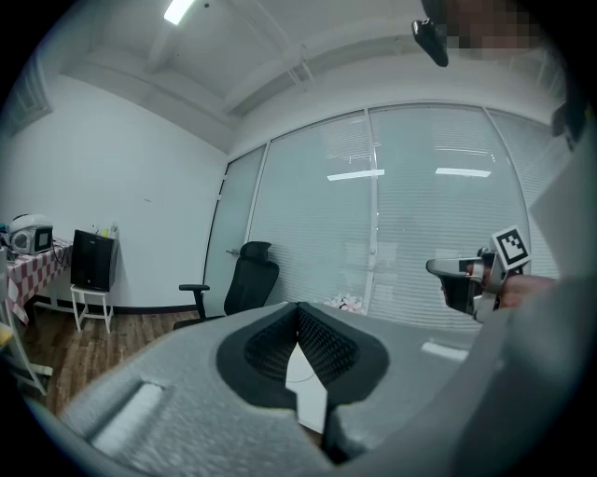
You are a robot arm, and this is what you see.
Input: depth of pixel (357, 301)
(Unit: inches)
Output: Approximately 22.7 in.
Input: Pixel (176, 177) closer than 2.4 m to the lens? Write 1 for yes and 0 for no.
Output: 1
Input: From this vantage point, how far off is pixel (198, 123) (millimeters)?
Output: I'd say 1559 mm.
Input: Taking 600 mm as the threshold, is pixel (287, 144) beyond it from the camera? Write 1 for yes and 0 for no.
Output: 1
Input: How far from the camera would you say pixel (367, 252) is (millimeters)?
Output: About 789 mm.
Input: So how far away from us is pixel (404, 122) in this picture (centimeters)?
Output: Close to 74.1 cm.
